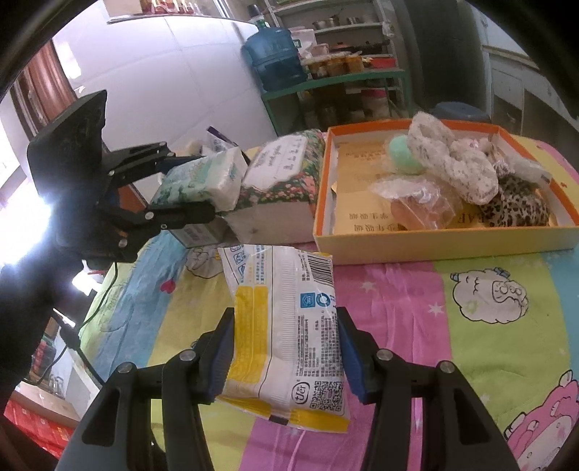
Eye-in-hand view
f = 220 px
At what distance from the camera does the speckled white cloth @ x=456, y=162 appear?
That's 128 millimeters.
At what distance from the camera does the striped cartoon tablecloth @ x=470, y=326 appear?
That's 104 millimeters.
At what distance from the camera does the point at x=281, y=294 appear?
That's 116 millimeters.
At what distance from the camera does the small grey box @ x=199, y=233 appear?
That's 238 millimeters.
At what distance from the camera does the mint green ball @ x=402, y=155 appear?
That's 186 millimeters.
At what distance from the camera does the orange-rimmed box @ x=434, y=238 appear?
That's 123 millimeters.
